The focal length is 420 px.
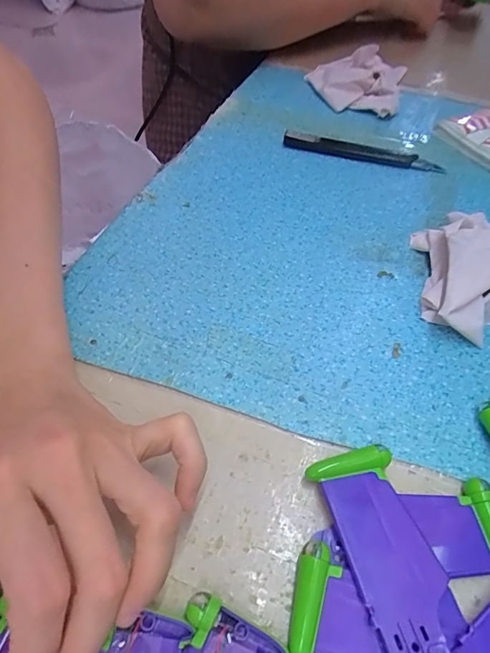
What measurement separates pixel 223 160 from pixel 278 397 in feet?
0.795

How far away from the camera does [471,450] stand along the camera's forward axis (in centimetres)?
22.6

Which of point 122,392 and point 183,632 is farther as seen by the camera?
point 122,392

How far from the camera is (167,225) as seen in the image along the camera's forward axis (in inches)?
12.84

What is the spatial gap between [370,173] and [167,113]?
1.234 feet

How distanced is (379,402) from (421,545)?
75mm

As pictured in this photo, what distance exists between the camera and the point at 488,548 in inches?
7.58

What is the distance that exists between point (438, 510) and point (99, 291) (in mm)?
235

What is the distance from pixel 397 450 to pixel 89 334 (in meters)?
0.192

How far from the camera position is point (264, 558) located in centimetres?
19.4

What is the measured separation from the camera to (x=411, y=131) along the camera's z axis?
41.2 cm

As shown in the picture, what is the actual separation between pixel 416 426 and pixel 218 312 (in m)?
0.137

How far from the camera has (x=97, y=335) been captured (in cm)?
26.3

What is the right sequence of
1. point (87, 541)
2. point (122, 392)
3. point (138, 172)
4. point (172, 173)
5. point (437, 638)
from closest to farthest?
point (87, 541) → point (437, 638) → point (122, 392) → point (172, 173) → point (138, 172)

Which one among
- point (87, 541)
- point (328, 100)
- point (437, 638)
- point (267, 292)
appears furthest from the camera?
point (328, 100)

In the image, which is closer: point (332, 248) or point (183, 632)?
point (183, 632)

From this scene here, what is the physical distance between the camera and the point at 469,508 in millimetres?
202

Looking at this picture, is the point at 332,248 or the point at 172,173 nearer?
the point at 332,248

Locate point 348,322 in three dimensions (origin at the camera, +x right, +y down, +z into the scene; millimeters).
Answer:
(68, -3, 275)

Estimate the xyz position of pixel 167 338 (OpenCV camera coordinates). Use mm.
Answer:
(-49, 7, 263)

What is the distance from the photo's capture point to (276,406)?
0.239 m

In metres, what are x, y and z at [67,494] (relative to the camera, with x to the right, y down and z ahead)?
(-0.065, 0.061, 0.153)

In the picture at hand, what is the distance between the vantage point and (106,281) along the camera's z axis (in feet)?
0.944
